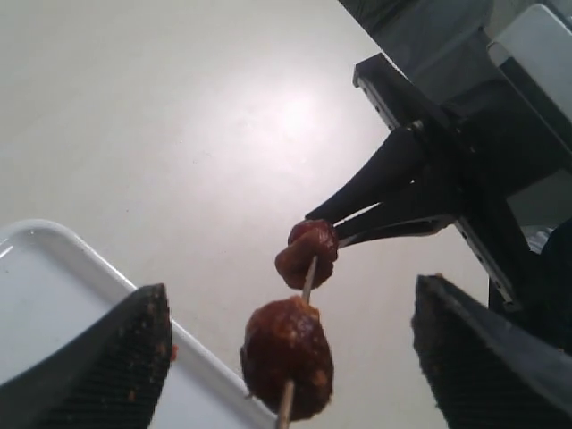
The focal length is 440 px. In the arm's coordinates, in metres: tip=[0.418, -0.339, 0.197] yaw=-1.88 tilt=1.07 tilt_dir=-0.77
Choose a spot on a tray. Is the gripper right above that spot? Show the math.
Tray: at (50, 268)
Spot straight below the gripper: (54, 394)
Offset right in the image ≈ -0.022 m
Offset up in the image ≈ 0.074 m
Image right, in the arm's axes = (cos(yaw), sin(yaw)) = (cos(-1.88), sin(-1.88)) = (-0.304, -0.953)
Image up, in the arm's axes = (-sin(yaw), cos(yaw)) = (0.953, -0.304)
Move = offset right · image right + offset up · image up = -0.022 · (-0.304, -0.953) + 0.074 · (0.953, -0.304) = (0.077, -0.002) m
Target = tip + move = (0.418, -0.339) + (0.077, -0.002) = (0.495, -0.341) m
Distance to move = √(0.077² + (-0.002)²) = 0.077 m
Lined up (within 0.02 m)? 0.077 ≥ 0.02, so no
